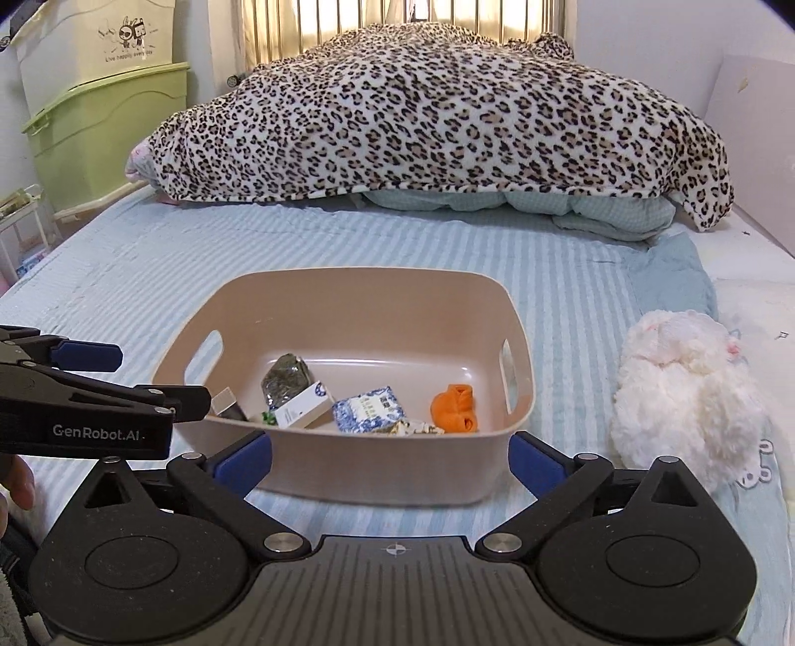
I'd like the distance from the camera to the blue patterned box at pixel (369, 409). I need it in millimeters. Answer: approx. 342 mm
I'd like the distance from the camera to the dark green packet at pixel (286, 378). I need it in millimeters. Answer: approx. 374 mm
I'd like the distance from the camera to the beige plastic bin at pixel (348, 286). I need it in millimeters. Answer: approx. 373 mm
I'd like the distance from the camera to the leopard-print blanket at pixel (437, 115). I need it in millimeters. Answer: approx. 576 mm
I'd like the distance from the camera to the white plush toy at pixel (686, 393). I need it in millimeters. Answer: approx. 255 mm
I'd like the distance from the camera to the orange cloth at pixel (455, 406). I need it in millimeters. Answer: approx. 344 mm
